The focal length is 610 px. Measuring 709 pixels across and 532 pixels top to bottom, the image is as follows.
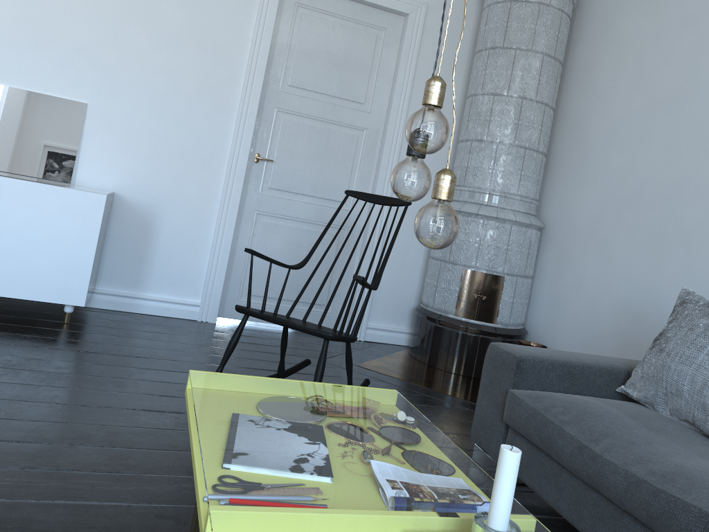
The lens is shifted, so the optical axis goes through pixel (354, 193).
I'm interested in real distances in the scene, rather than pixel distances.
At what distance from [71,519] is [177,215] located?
2541mm

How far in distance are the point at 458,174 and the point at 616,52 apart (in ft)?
4.09

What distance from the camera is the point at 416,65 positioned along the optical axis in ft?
14.5

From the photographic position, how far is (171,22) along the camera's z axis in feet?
12.8

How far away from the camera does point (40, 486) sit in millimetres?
1659

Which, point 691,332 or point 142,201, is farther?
point 142,201

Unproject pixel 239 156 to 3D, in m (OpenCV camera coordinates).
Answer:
(-0.76, -0.24, 4.03)

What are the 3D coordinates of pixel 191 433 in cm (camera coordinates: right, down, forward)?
(-35, 52, 133)

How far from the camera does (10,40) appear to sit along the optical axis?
3.63 metres

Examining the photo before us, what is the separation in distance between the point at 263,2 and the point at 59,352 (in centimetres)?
246

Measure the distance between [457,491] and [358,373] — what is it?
7.37 meters

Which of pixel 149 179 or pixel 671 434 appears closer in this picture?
pixel 671 434

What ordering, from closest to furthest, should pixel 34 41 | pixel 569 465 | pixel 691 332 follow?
pixel 569 465 → pixel 691 332 → pixel 34 41

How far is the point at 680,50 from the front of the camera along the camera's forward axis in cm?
332

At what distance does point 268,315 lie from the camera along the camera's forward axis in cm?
256

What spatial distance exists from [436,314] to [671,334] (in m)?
1.87

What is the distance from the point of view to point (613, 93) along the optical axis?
377 cm

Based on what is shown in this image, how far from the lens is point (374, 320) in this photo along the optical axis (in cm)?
438

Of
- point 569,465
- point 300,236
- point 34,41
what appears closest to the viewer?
point 569,465

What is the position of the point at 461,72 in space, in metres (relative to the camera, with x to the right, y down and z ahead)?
(0.79, -0.90, 4.52)

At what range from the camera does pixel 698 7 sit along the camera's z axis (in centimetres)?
326

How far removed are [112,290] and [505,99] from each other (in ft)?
9.17

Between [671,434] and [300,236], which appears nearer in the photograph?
[671,434]
